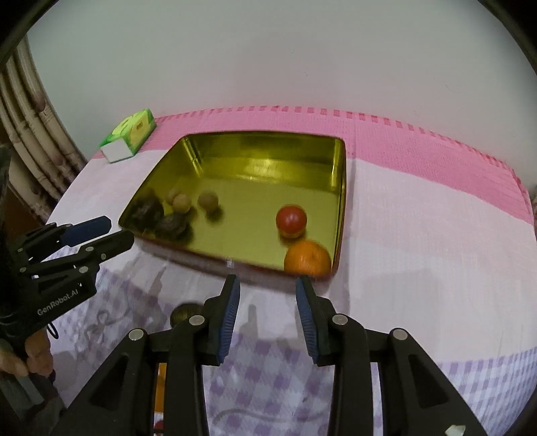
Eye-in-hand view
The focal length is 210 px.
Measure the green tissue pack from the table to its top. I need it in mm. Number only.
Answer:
62
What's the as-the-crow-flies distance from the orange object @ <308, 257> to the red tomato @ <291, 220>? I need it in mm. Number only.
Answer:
47
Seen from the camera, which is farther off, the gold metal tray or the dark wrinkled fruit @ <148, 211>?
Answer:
gold metal tray
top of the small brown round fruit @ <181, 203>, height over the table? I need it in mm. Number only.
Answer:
22
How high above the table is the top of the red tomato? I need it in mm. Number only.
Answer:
27
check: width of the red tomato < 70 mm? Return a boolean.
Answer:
True
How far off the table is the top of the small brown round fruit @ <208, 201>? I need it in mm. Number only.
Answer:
15
